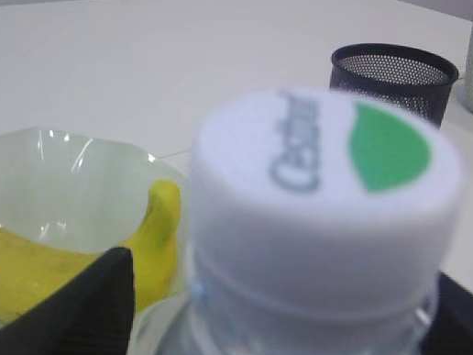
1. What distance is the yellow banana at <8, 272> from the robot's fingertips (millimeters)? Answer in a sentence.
Measured at the fingertips, my distance to the yellow banana at <8, 272> is 160 mm.
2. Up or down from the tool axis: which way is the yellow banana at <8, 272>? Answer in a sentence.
In the gripper frame, the vertical direction toward the yellow banana at <8, 272> is down.
